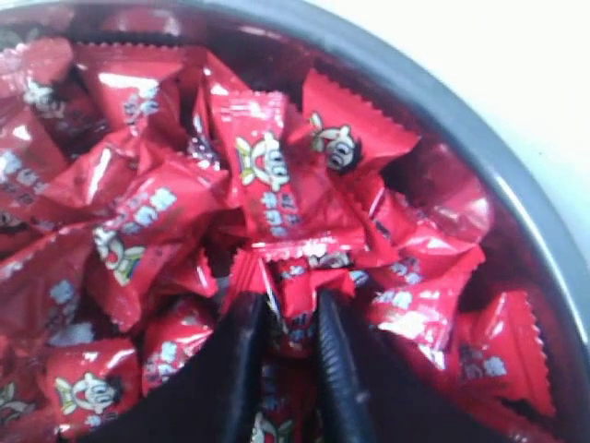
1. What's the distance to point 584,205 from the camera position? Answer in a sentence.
The z-distance from the camera to point 584,205 is 13.7 cm.
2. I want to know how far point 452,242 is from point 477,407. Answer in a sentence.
Taking depth into account, point 452,242 and point 477,407 are 3.9 cm apart.
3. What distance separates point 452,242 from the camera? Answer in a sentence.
Seen from the camera, point 452,242 lies at a depth of 11.9 cm.
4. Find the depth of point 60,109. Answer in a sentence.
Seen from the camera, point 60,109 lies at a depth of 11.4 cm.
